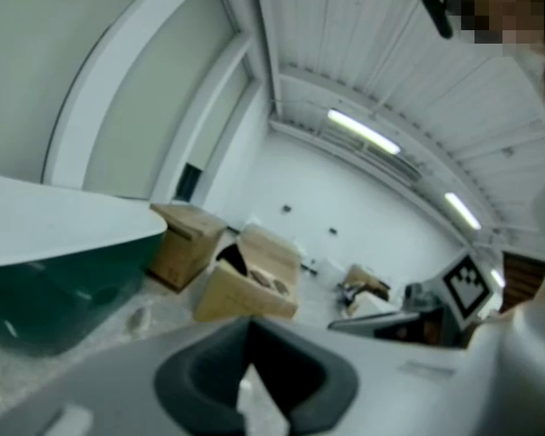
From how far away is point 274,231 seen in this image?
357.3cm

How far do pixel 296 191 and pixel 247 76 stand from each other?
224.9 centimetres

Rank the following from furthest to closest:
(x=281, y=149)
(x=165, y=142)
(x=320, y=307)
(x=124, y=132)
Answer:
1. (x=281, y=149)
2. (x=320, y=307)
3. (x=165, y=142)
4. (x=124, y=132)

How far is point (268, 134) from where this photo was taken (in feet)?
11.507

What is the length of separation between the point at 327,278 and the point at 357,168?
7.798ft

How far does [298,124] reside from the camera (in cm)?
355.2

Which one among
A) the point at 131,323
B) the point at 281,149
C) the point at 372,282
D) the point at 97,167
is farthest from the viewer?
the point at 281,149

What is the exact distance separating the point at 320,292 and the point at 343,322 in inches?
111.80

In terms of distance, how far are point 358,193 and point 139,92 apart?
12.526ft

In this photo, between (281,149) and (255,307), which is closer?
(255,307)

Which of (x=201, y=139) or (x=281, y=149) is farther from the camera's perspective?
(x=281, y=149)

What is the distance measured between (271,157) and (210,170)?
5.566 ft

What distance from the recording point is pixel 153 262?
3.317ft

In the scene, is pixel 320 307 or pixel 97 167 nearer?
pixel 97 167

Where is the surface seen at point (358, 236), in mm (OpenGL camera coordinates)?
(1870, -373, -3504)

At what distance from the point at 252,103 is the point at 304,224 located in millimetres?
2428

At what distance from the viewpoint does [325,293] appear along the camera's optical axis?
8.832 ft

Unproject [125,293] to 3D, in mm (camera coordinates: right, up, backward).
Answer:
(-782, -400, -648)

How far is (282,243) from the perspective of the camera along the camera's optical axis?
4.760 feet

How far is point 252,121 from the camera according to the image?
2.494 metres

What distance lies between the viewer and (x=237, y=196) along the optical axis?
354.3 centimetres

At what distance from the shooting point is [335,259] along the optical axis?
11.607 ft

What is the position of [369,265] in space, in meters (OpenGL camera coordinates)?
(2.209, -1.023, -3.502)
